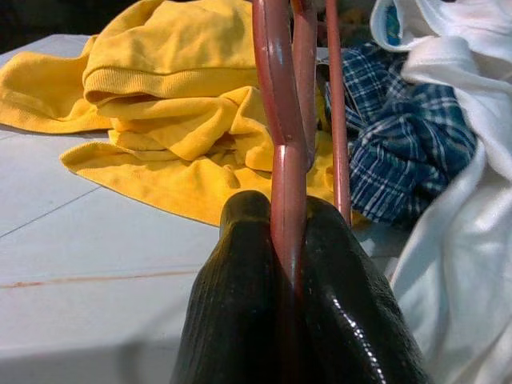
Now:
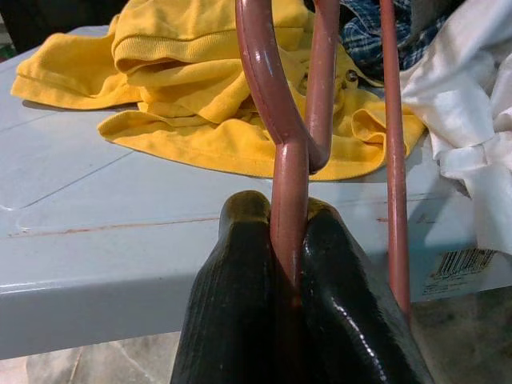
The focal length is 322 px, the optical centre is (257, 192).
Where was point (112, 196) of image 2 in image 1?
[71, 241]
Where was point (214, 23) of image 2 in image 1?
[192, 60]
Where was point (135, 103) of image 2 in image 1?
[105, 130]
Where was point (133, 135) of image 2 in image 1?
[98, 167]
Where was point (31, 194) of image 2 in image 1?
out of view
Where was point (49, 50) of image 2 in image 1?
[15, 68]
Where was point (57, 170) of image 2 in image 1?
[12, 206]
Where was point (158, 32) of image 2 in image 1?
[133, 65]
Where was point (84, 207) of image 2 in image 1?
[38, 254]
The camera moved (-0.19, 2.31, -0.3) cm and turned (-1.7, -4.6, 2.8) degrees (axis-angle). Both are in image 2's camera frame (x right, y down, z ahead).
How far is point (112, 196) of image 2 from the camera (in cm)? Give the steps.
In image 1: (71, 241)
Lens distortion: small
With the camera's turn undone = (71, 241) rotated by (1.7, 4.6, -2.8) degrees = (107, 237)
Parallax in y = 237 − 196 = 41 px
Pixels from centre = 237 − 192 = 45 px
Depth = (focal length × move down − pixels from centre × move ahead) ÷ parallax = (322 × 2.31 − 45 × (-0.3)) ÷ 41 = (743.82 − (-13.5)) ÷ 41 = 757.32 ÷ 41 = 18.5 cm
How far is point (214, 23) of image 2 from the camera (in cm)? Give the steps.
In image 1: (192, 60)
Lens distortion: small
With the camera's turn undone = (192, 60) rotated by (1.7, 4.6, -2.8) degrees = (211, 53)
Parallax in y = 53 − 23 = 30 px
Pixels from centre = 53 − 192 = -139 px
Depth = (focal length × move down − pixels from centre × move ahead) ÷ parallax = (322 × 2.31 − (-139) × (-0.3)) ÷ 30 = (743.82 − 41.7) ÷ 30 = 702.12 ÷ 30 = 23.4 cm
